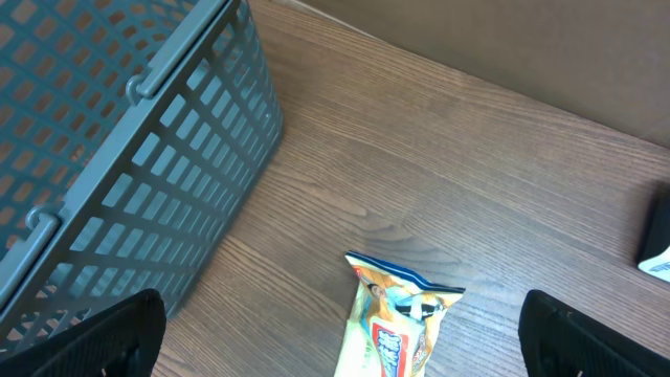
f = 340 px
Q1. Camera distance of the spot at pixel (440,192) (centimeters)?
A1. 45.2 cm

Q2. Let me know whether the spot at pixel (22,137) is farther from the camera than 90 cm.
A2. Nope

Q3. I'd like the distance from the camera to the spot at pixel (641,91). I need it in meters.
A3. 0.384 m

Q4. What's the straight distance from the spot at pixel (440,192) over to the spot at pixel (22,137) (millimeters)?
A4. 524 mm

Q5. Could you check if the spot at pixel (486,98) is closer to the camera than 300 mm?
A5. Nope

